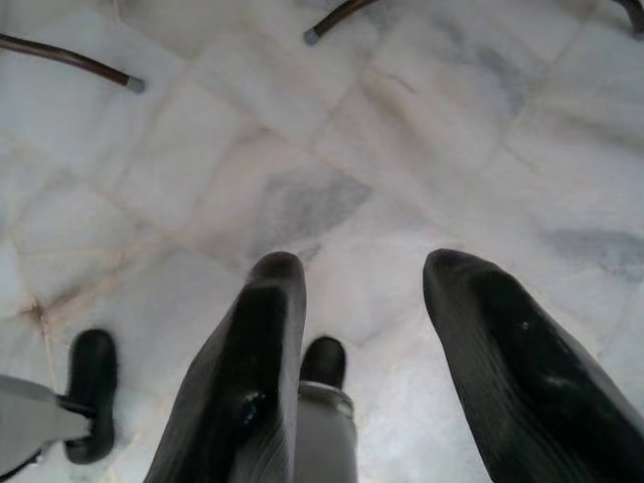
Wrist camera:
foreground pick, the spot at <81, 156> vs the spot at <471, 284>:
the spot at <471, 284>
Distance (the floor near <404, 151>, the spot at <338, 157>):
11.8 cm
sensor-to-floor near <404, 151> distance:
72.9 cm
